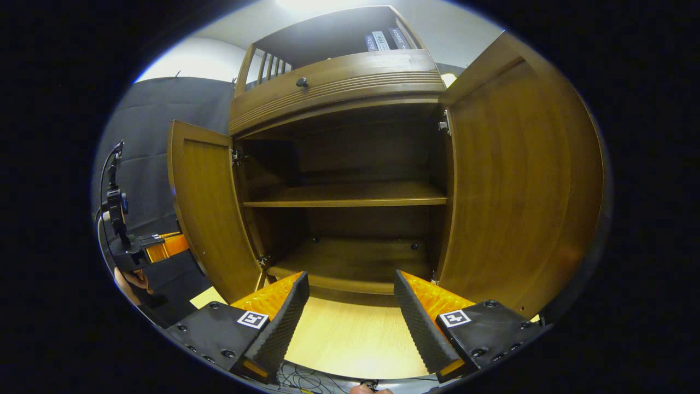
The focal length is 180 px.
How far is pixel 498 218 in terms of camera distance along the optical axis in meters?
0.14

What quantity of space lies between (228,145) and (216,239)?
0.29 metres

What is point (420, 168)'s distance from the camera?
22.89 inches

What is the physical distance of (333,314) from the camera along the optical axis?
433mm

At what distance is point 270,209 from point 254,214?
8.0cm

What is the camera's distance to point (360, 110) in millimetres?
327

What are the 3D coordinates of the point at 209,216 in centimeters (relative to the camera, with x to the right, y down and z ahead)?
(-35.8, 4.3, 33.4)

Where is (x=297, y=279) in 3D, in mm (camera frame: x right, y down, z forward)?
(-44, 73, 128)

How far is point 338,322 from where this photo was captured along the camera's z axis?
1.322 feet

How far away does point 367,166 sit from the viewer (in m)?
0.63

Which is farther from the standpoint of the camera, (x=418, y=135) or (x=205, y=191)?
(x=418, y=135)

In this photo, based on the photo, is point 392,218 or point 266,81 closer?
point 266,81

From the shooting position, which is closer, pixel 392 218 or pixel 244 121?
pixel 244 121

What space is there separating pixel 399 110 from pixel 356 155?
30.4 cm

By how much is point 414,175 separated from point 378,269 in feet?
1.27

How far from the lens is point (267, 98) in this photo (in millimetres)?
326

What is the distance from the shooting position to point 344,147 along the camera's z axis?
0.63 metres

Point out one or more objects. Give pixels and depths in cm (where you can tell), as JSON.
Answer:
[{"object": "shelf", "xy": [350, 194]}, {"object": "table", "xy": [350, 339]}, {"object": "cabinet", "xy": [339, 82], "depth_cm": 28.2}]
